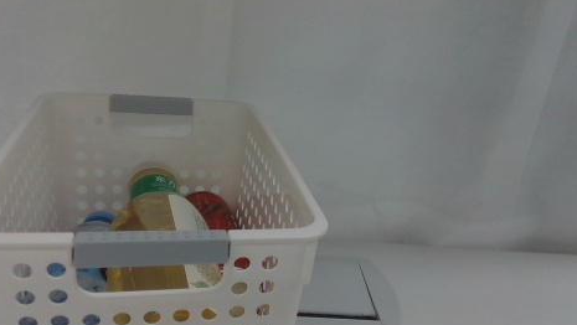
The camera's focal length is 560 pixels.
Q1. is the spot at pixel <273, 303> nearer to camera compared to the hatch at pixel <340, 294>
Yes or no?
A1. Yes.

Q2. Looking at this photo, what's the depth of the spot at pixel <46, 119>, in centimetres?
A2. 45.5 cm.

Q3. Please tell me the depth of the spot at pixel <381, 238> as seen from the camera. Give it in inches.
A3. 23.4 in.

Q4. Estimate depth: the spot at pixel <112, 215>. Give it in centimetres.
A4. 50.2 cm.

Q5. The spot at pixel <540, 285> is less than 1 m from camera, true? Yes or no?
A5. Yes.

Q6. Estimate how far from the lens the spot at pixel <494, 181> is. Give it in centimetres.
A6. 58.2 cm.

